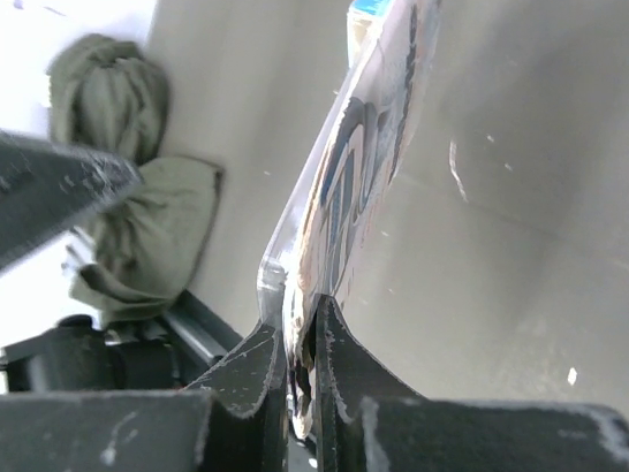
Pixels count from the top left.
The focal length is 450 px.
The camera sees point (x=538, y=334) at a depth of 25 cm.
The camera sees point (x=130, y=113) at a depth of 49 cm.
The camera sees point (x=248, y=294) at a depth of 41 cm.
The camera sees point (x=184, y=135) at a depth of 48 cm.
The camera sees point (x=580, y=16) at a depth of 25 cm.
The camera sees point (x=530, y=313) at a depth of 25 cm.
